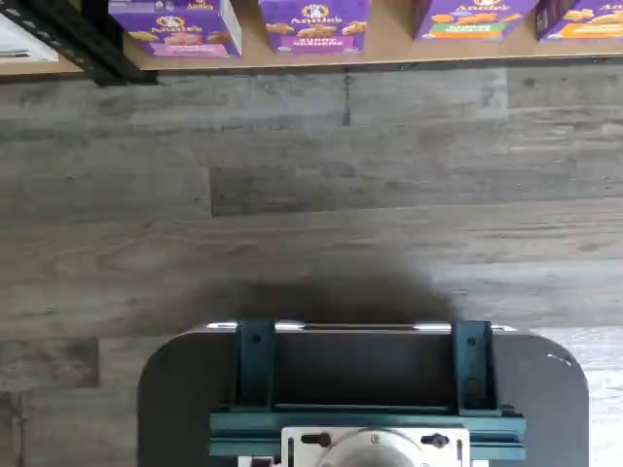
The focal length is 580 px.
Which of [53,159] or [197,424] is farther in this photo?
[53,159]

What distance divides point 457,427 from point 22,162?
0.827m

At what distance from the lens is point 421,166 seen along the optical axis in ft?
3.229

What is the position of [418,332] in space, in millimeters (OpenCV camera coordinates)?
(111, 100, 665)

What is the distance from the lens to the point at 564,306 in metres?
0.976

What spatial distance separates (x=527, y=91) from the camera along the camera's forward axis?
98.5cm

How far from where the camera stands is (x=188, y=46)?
0.848 metres

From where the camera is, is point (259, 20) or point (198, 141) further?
point (198, 141)

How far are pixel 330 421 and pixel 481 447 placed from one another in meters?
0.155

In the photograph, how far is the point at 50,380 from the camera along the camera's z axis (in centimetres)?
99.4

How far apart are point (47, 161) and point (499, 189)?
76.4 cm

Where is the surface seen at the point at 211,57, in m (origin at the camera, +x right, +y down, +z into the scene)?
(-0.167, -0.288, 0.912)

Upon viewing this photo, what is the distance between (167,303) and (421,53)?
57.8 centimetres

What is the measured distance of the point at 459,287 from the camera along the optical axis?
0.980 meters

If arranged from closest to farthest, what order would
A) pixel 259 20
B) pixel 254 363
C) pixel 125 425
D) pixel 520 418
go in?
pixel 520 418, pixel 254 363, pixel 259 20, pixel 125 425

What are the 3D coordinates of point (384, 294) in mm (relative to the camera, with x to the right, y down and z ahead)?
(109, 84, 982)

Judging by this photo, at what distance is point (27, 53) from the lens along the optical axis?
88.4 cm

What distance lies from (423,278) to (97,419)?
0.596 meters

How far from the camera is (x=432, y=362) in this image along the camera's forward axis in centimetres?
65.6

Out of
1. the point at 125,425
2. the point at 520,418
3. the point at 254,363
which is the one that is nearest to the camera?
the point at 520,418

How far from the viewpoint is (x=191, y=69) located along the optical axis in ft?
3.275

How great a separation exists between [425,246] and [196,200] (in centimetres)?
39.5

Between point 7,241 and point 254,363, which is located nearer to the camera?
point 254,363
